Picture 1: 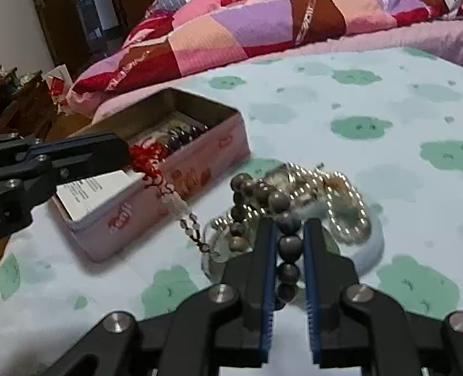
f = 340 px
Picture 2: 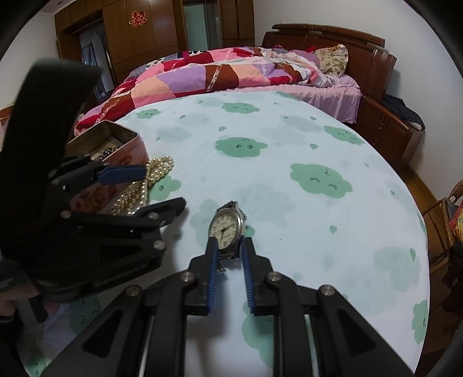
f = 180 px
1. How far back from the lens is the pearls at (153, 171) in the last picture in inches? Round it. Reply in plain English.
8 inches from the camera.
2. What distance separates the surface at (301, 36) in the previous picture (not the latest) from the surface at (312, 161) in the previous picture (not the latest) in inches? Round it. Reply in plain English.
roughly 32 inches
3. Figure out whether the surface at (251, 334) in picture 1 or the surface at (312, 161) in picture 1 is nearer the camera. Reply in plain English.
The surface at (251, 334) in picture 1, by the look of it.
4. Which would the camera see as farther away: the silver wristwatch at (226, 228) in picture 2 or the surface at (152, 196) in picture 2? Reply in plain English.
My answer is the surface at (152, 196) in picture 2.
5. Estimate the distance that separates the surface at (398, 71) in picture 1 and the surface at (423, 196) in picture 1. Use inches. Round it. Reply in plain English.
My estimate is 9 inches.
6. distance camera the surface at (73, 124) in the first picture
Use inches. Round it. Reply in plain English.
Somewhere near 84 inches.
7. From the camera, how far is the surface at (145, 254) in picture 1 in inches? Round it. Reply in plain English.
Depth: 11 inches.
